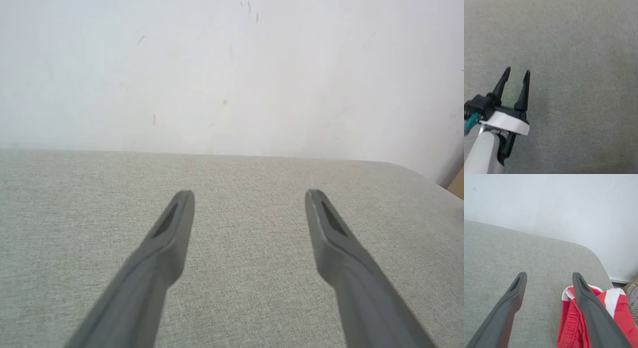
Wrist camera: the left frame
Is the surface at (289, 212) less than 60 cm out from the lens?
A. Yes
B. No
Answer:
A
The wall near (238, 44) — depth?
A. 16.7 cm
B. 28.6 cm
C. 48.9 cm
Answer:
C
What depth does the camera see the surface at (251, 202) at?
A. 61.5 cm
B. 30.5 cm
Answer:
B
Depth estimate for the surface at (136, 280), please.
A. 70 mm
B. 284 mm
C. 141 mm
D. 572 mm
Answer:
A
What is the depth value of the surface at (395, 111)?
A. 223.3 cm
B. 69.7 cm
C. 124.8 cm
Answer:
B
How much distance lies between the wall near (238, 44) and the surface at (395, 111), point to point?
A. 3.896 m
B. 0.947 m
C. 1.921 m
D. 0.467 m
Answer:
D
